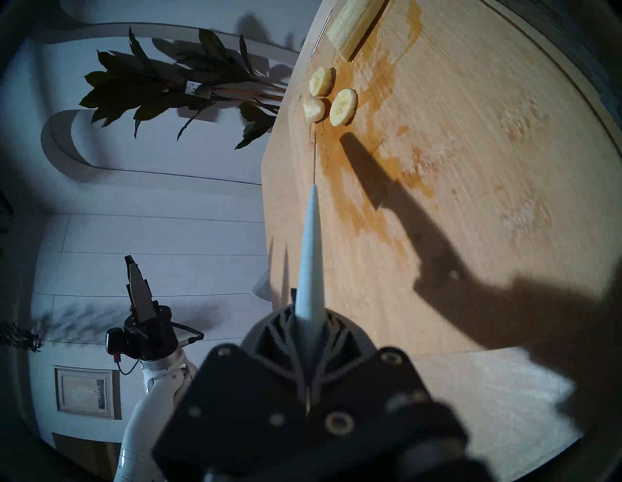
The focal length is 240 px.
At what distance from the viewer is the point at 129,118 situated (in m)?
1.462

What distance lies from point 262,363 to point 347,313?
5.53 inches

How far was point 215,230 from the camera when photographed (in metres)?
2.422

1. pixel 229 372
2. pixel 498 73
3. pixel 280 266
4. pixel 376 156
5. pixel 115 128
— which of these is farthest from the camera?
pixel 115 128

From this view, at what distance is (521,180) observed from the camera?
3.30 inches

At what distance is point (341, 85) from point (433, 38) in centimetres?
11.2

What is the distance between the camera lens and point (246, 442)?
0.048 m

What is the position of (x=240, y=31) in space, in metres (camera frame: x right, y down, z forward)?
(-0.380, -1.179, 1.147)

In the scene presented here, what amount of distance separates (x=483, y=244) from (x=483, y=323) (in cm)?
3.6

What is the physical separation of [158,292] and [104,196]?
98.2 cm

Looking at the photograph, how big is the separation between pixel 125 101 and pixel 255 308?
1858 millimetres

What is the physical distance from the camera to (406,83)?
142 mm

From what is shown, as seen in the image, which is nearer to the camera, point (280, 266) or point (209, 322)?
point (280, 266)

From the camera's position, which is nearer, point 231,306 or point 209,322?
point 209,322

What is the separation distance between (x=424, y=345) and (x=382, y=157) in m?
0.125

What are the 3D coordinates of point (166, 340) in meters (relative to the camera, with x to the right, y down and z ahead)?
(-0.248, 0.174, 0.385)

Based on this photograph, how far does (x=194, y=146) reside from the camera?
5.939 feet

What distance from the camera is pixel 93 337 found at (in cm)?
160.2

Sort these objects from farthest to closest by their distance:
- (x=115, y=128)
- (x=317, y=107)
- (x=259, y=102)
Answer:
(x=115, y=128) > (x=259, y=102) > (x=317, y=107)

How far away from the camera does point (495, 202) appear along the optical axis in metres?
0.095

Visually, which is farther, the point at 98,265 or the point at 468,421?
the point at 98,265

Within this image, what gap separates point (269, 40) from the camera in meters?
1.226

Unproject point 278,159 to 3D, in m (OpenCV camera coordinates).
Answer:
(-0.059, -0.162, 0.468)
